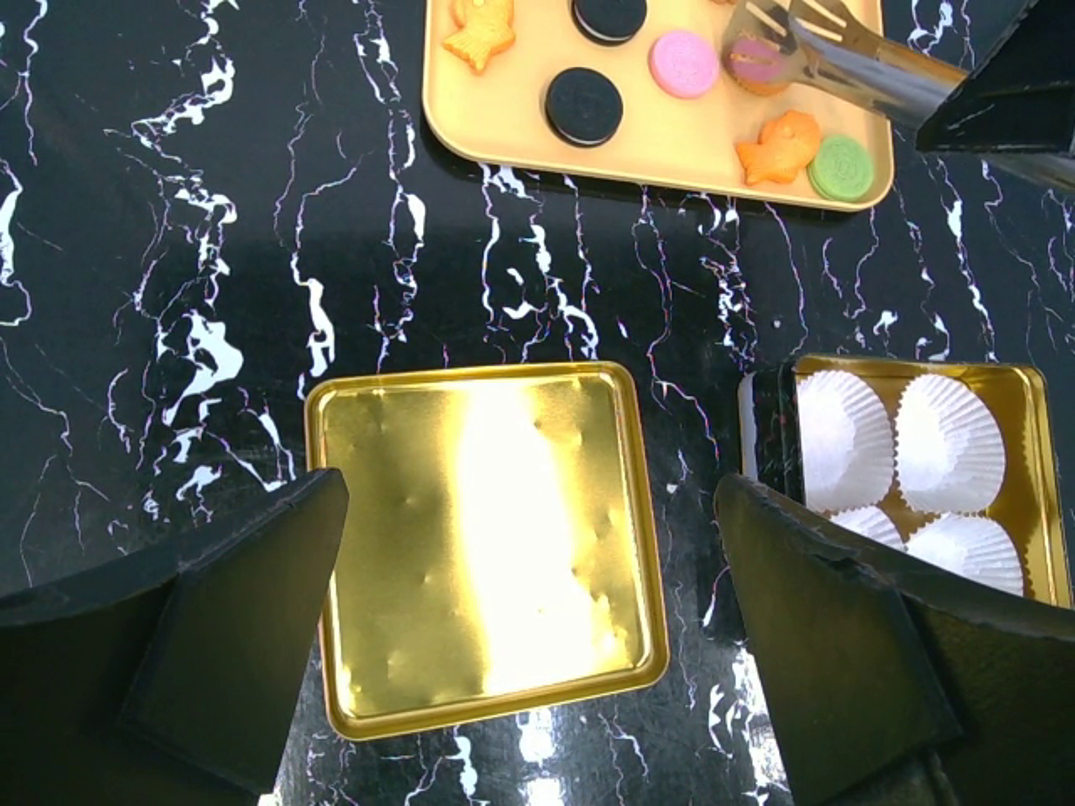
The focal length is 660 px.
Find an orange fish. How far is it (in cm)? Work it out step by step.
Location: (790, 141)
Opposite edges: (766, 125), (795, 178)
Size in pixels = sqrt((795 - 766)^2 + (178 - 125)^2) = 60 px
True size: about 3.8 cm
Distance = focal length * true size / size in pixels = 660 * 3.8 / 60 = 41.8 cm
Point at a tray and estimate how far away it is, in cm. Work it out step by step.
Location: (494, 591)
Opposite edges: (469, 369), (500, 714)
Size in pixels = sqrt((500 - 469)^2 + (714 - 369)^2) = 346 px
True size: about 17.9 cm
Distance = focal length * true size / size in pixels = 660 * 17.9 / 346 = 34.1 cm
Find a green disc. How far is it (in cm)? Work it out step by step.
Location: (842, 168)
Opposite edges: (817, 155), (870, 187)
Size in pixels = sqrt((870 - 817)^2 + (187 - 155)^2) = 62 px
True size: about 4.2 cm
Distance = focal length * true size / size in pixels = 660 * 4.2 / 62 = 44.7 cm
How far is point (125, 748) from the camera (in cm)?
7.2
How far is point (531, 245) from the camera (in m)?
0.377
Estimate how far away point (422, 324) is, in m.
0.355
